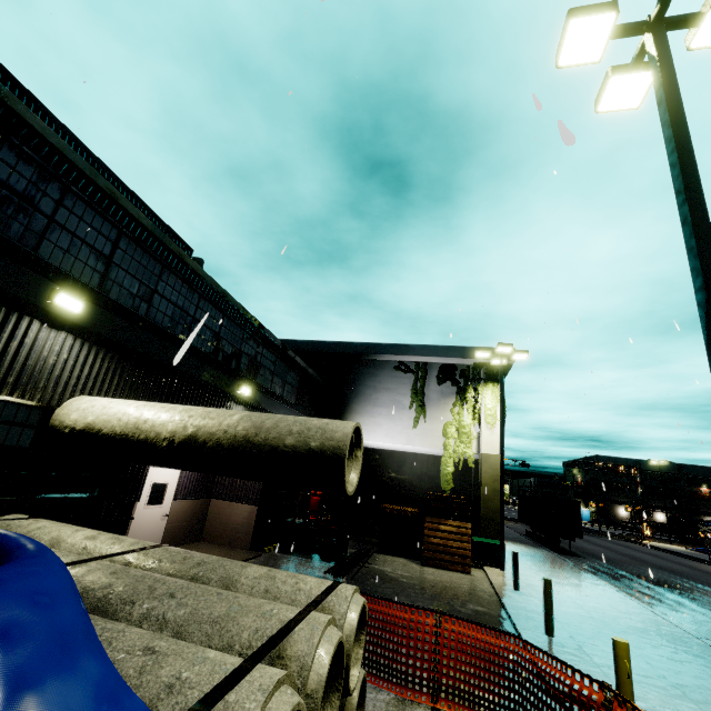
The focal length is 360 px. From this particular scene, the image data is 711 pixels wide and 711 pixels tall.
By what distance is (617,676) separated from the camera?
512 cm

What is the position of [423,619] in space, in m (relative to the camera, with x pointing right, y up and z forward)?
(1.10, -4.23, 5.70)

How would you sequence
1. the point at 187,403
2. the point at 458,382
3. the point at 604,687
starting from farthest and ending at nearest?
the point at 458,382
the point at 187,403
the point at 604,687

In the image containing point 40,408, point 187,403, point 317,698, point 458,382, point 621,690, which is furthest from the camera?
point 458,382

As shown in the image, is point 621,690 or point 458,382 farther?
point 458,382

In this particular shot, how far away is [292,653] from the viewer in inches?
111

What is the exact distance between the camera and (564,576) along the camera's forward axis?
1576 cm

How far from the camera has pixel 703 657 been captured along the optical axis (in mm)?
8406

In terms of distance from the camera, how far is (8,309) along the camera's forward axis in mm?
5484

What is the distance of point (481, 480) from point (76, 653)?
61.5 ft

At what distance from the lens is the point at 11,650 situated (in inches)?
58.9

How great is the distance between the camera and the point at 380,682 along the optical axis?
19.0 feet

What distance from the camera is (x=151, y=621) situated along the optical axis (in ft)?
10.2

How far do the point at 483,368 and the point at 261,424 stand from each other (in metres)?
16.9

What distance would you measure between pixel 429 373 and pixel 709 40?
1679 cm

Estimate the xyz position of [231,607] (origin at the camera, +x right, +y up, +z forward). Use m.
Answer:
(-1.12, -2.28, 3.22)

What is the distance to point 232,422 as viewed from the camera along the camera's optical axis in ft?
18.0

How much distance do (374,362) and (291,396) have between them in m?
7.26

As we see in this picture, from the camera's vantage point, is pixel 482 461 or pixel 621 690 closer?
pixel 621 690

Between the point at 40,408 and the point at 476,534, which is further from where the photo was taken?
the point at 476,534

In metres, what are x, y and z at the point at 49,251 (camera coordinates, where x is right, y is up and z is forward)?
(-5.29, 1.79, 6.14)

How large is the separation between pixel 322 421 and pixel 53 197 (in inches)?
240

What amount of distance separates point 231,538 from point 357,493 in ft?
37.8
